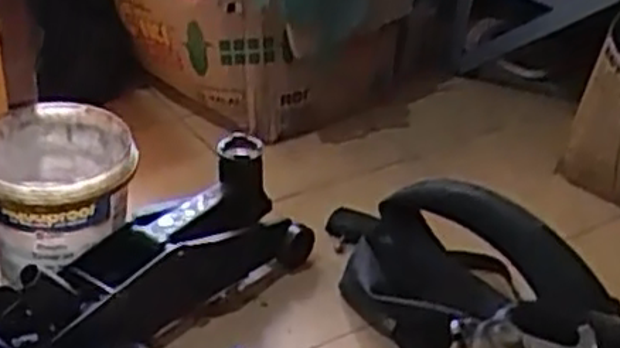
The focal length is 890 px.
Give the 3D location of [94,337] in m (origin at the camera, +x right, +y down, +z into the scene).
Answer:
(-0.259, 0.196, 1.047)

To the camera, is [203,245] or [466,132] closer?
[203,245]

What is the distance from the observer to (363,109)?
1640 mm

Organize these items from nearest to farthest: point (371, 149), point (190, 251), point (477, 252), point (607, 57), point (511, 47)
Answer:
1. point (190, 251)
2. point (477, 252)
3. point (607, 57)
4. point (371, 149)
5. point (511, 47)

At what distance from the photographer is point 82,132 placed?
1266mm

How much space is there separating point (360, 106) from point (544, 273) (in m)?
0.588

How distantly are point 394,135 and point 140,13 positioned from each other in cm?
51.5

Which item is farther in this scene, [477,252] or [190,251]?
[477,252]

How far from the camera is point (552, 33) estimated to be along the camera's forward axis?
174.1 cm

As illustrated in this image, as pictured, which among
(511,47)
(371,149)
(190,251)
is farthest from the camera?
(511,47)

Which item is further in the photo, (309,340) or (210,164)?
(210,164)

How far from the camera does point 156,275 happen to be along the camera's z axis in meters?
1.092

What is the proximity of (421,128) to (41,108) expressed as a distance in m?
0.757

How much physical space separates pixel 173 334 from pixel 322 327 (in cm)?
20.3

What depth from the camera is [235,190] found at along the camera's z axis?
1.210m

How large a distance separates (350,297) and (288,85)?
1.562ft

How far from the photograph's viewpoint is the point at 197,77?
5.145ft

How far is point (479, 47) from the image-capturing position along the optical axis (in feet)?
6.085

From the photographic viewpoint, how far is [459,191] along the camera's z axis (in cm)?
117.0

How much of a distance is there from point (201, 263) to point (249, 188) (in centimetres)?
14.4

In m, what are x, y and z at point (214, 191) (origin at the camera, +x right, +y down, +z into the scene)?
(-0.130, 0.024, 1.193)

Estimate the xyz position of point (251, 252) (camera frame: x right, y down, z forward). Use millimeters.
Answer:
(-81, 108, 1209)

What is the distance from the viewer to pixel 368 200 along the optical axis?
1.508 meters
